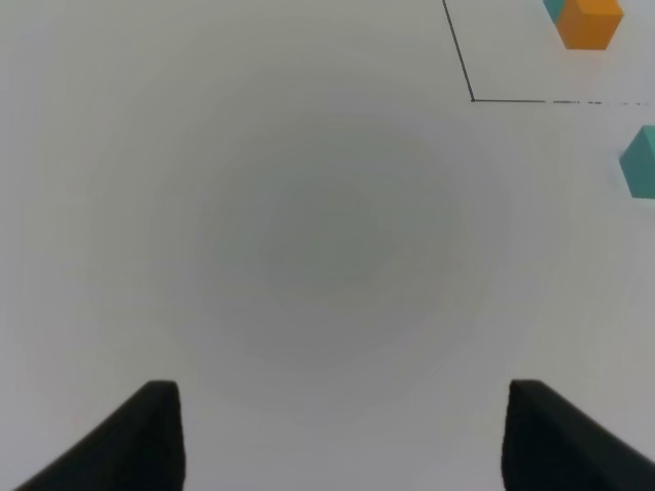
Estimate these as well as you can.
point (573, 252) distance to camera - 0.382 metres
point (31, 168) z distance from camera - 0.388 metres
distance camera to point (383, 192) - 0.399 metres
point (404, 464) range from camera - 0.297 metres
point (422, 256) depth value - 0.372 metres
point (154, 436) depth estimate - 0.103 metres
camera-to-point (635, 62) distance - 0.500 metres
